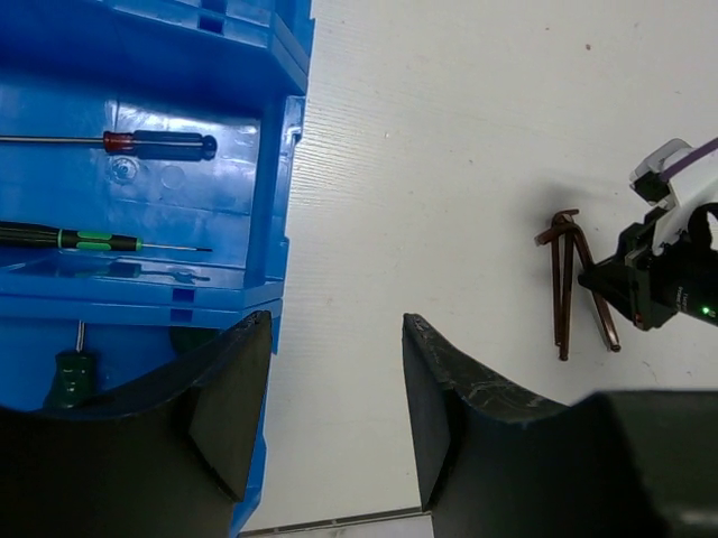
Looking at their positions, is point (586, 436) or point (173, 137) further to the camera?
point (173, 137)

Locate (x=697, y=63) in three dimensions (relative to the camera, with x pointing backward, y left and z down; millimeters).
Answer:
(-508, -404, -245)

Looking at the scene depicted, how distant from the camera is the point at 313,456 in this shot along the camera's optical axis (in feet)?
1.281

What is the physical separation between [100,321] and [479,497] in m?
0.212

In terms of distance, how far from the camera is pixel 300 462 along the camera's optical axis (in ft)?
1.268

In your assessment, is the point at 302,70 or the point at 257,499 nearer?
the point at 302,70

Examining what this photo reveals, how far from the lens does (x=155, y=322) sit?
22.9cm

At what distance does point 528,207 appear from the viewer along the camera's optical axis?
1.457 ft

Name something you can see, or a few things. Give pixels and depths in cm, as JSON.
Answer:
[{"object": "stubby green screwdriver", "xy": [70, 377], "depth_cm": 28.9}]

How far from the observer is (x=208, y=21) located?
222 millimetres

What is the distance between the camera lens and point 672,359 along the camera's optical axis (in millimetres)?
548

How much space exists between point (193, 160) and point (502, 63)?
0.299 metres

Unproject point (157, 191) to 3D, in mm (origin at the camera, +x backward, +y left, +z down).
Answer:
(-320, 141, -60)

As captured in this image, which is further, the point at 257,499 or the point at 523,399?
the point at 257,499

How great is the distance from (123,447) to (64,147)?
0.313m

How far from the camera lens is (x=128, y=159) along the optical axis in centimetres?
31.1

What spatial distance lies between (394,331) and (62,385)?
259 mm

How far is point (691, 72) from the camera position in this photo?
50.6 centimetres
